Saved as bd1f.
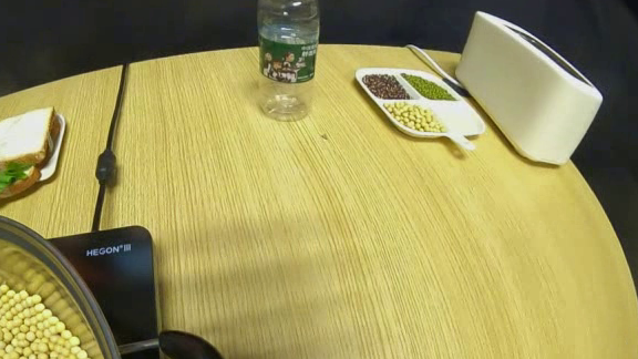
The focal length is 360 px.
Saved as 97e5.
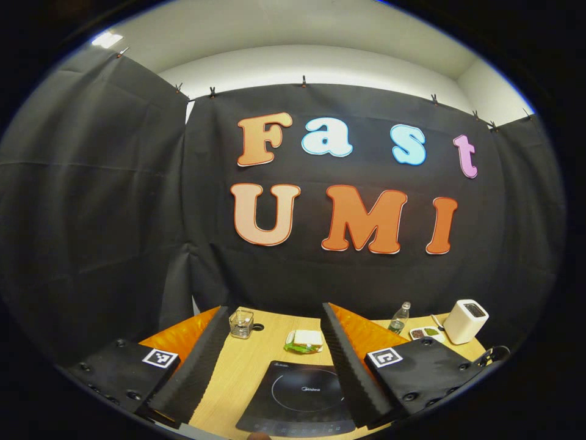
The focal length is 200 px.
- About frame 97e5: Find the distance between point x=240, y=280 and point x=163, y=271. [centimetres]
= 41
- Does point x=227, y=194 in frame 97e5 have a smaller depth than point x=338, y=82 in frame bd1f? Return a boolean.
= false
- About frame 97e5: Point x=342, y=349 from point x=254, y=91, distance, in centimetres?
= 130
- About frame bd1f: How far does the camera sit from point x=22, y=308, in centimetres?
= 14
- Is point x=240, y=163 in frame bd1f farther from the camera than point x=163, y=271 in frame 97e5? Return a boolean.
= false
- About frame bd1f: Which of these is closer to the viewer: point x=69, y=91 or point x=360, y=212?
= point x=360, y=212
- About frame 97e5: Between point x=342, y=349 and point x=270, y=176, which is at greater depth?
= point x=270, y=176
